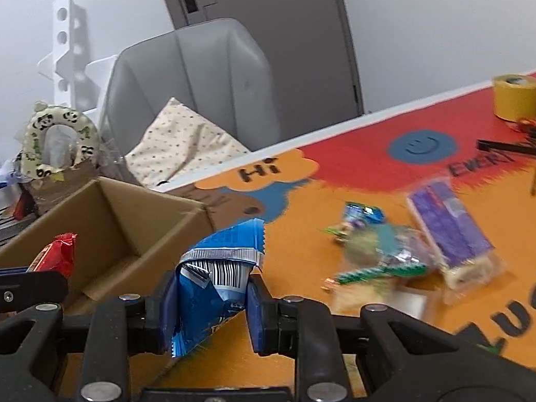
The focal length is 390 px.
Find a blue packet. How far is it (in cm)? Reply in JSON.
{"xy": [214, 273], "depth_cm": 13.3}
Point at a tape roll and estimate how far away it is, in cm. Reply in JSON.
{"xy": [515, 91], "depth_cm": 39.7}
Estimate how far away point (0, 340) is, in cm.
7.4
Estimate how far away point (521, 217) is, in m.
0.283
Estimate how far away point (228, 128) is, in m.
1.092
